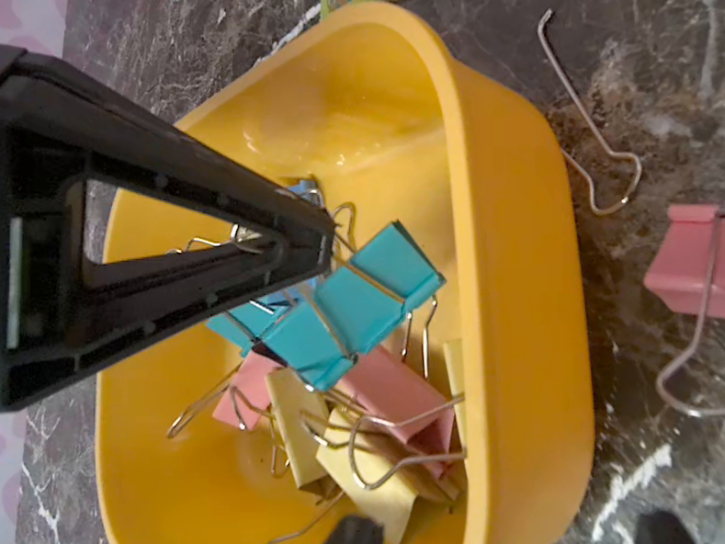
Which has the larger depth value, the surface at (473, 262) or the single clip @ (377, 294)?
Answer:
single clip @ (377, 294)
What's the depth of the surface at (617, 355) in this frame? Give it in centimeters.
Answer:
17.6
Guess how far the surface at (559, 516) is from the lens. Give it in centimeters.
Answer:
16.1
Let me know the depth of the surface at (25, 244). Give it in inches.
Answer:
5.9
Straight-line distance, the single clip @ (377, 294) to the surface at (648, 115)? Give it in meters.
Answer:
0.101
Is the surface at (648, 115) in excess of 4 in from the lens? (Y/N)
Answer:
Y
